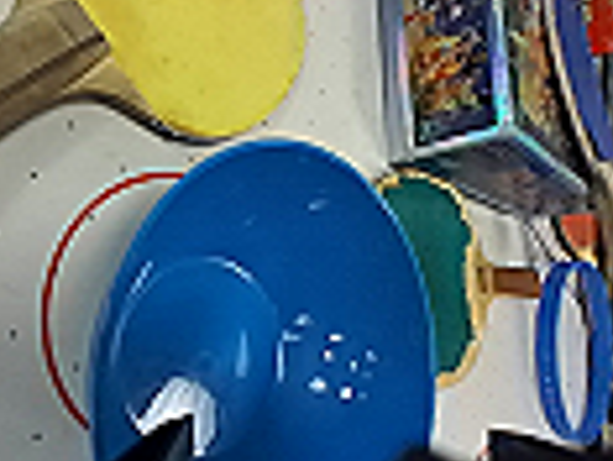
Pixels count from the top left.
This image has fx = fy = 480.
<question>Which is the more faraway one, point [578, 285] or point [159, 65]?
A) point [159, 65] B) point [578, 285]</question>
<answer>B)</answer>
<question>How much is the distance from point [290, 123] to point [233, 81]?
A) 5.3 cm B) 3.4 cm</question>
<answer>A)</answer>
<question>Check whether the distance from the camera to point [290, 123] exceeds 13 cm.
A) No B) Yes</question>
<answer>B)</answer>
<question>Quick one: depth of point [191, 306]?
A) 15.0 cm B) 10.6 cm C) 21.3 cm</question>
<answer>C)</answer>
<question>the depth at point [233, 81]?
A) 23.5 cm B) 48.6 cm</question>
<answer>A)</answer>
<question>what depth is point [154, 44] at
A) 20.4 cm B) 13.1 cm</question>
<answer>A)</answer>
